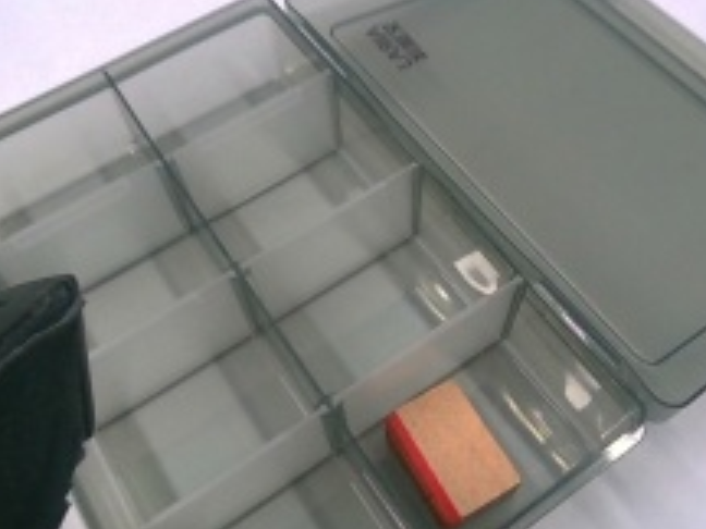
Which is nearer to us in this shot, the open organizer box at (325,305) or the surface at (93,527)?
The surface at (93,527).
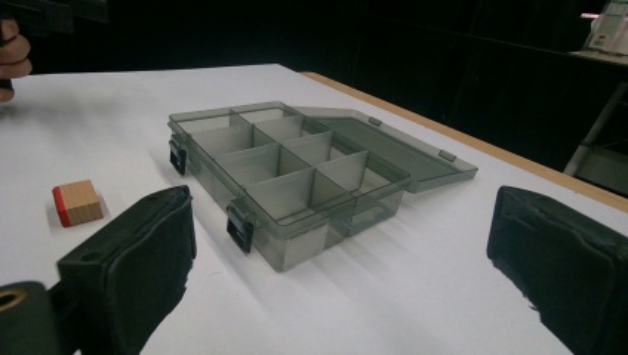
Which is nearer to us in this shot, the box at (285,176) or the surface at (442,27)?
The box at (285,176).
